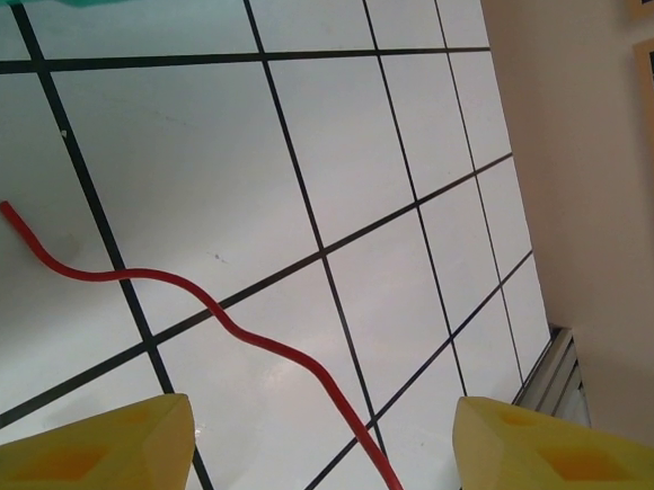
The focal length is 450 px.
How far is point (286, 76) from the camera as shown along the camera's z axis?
0.735ft

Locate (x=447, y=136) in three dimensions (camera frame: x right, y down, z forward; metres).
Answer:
(0.091, -0.082, 0.342)

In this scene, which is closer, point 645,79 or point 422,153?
point 422,153

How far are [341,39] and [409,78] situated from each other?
0.07 m

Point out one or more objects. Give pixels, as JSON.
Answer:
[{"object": "red cable", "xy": [162, 275]}]

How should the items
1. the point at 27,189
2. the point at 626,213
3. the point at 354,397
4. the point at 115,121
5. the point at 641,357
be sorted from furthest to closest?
the point at 641,357 → the point at 626,213 → the point at 354,397 → the point at 115,121 → the point at 27,189

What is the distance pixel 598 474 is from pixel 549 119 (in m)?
0.47

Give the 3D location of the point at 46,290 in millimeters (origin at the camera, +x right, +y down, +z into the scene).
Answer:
(-88, 14, 137)

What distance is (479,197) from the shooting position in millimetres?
375

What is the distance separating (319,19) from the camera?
9.70 inches

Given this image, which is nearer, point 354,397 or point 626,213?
point 354,397

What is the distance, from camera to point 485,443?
8.0 cm

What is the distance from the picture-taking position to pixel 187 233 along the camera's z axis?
0.18 metres

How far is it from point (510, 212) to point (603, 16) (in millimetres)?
196

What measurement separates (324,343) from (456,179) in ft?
0.61

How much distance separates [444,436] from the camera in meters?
0.30

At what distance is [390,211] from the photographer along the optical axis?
27.9 cm

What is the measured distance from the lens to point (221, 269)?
0.18 meters
